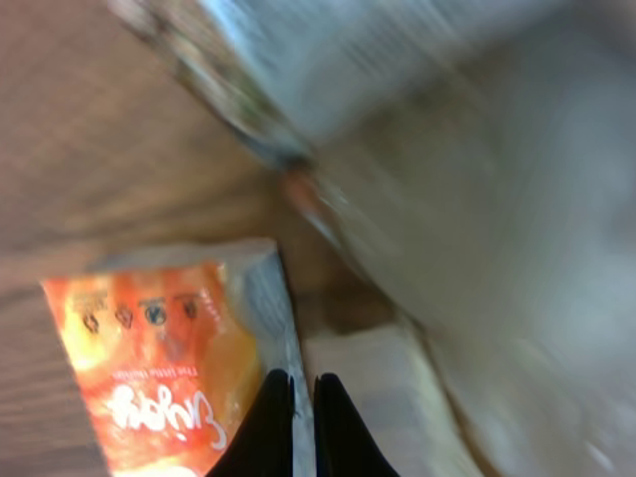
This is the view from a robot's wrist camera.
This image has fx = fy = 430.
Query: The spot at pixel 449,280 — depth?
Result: ~10.0 cm
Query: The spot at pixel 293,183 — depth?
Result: ~10.1 cm
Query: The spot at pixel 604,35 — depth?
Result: ~7.7 cm
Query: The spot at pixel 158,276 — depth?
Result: ~10.8 cm
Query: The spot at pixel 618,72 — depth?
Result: ~7.9 cm
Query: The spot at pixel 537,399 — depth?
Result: ~10.4 cm
